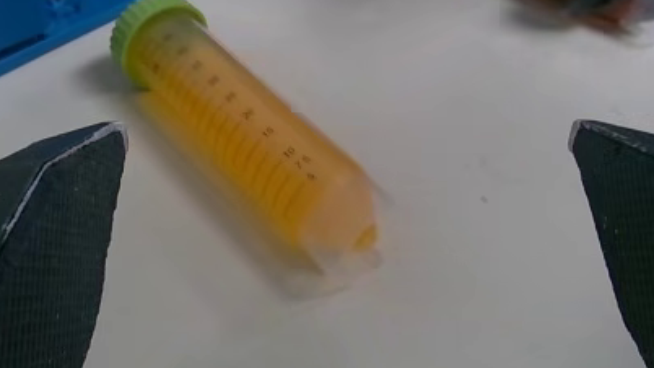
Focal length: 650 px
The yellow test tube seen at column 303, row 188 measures 1.2in across.
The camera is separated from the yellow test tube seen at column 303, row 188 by 6.7in.
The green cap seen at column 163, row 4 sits 8.8in from the camera.
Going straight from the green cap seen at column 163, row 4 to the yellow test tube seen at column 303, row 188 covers 3.6in.
